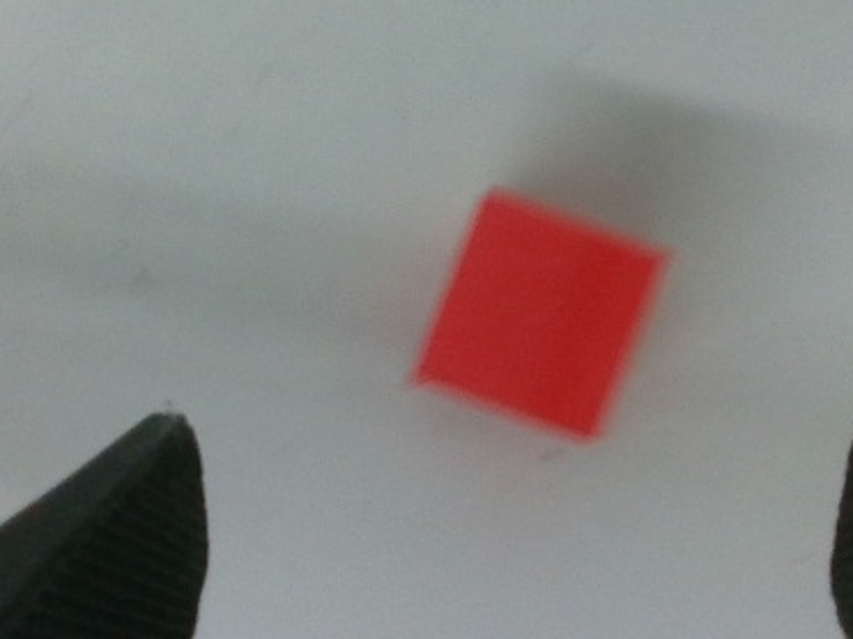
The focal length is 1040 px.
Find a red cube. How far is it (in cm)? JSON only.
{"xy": [543, 309], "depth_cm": 22.5}
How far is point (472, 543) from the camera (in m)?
0.309
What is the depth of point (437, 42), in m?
0.317
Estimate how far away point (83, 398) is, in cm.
31.1
